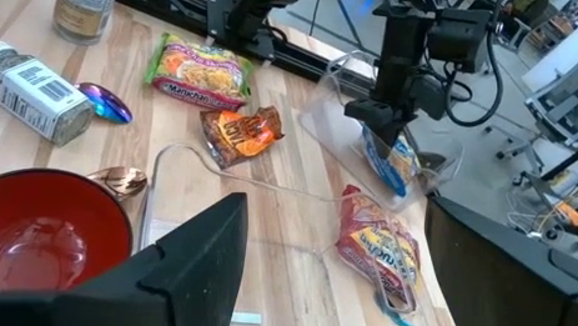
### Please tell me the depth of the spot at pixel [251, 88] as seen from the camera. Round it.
~26 in

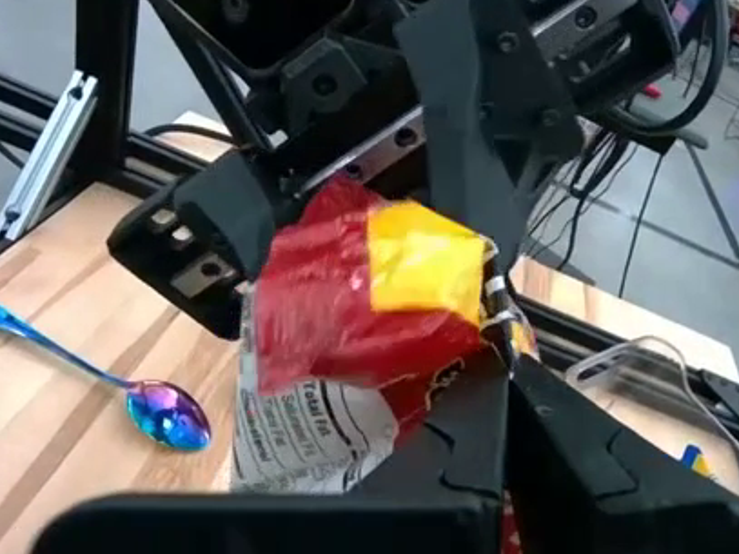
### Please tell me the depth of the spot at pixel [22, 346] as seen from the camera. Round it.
~18 in

